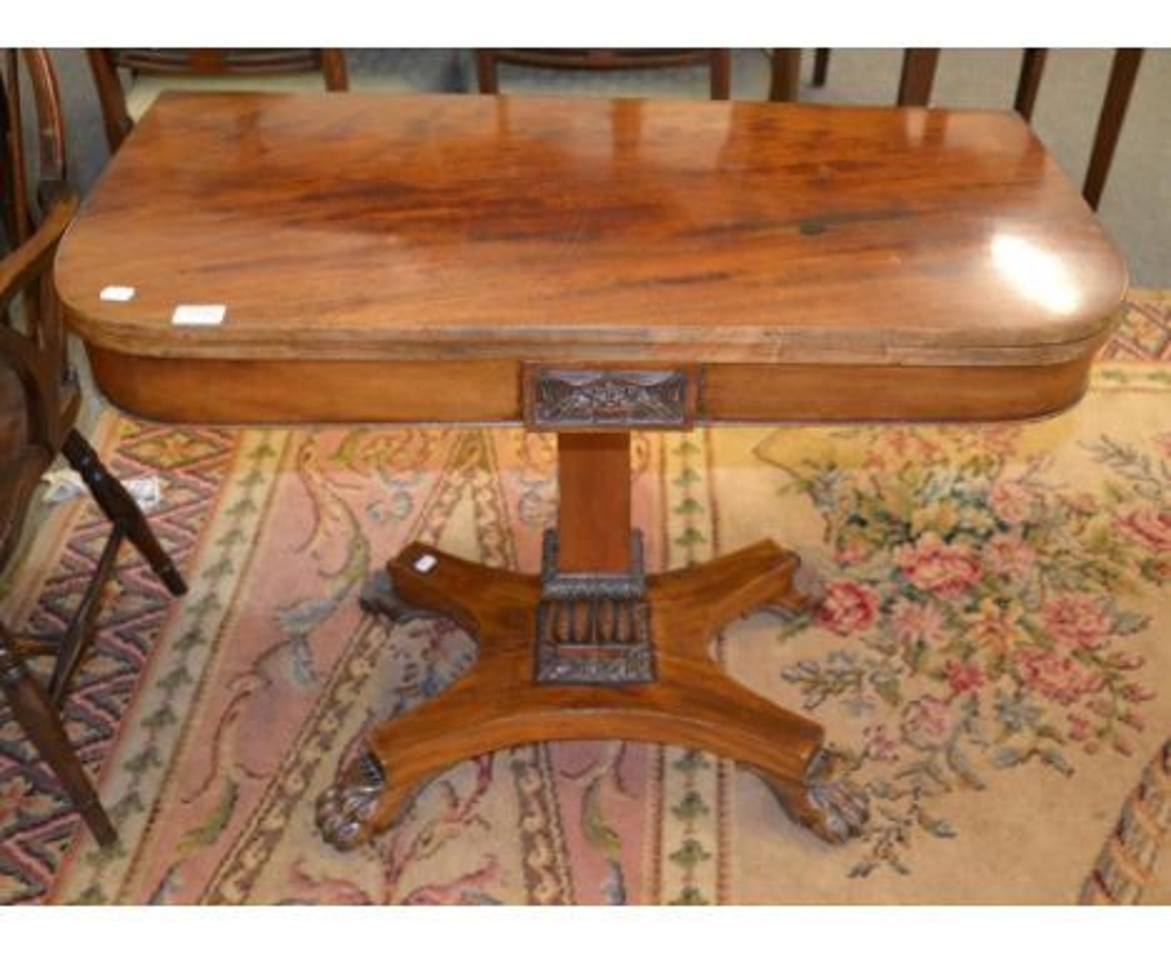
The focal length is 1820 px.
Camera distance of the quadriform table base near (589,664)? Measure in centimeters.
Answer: 200.2 centimeters.
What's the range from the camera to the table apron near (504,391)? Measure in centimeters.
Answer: 160.0 centimeters.
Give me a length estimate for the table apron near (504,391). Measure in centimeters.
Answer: 86.0 centimeters.
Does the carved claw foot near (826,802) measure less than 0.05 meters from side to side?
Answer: No.
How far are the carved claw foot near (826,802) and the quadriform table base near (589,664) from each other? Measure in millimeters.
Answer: 296 millimeters.
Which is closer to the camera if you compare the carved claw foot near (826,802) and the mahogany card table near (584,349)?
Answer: The mahogany card table.
